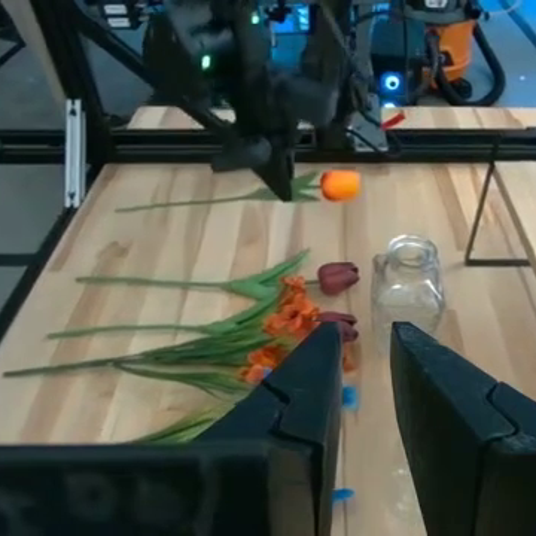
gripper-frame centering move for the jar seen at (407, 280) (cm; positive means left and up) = -5.9, -11.1
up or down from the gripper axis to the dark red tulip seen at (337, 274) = down
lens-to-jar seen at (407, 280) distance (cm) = 43.6
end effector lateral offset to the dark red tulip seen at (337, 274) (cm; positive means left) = 0.2
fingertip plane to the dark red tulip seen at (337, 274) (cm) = 41.2
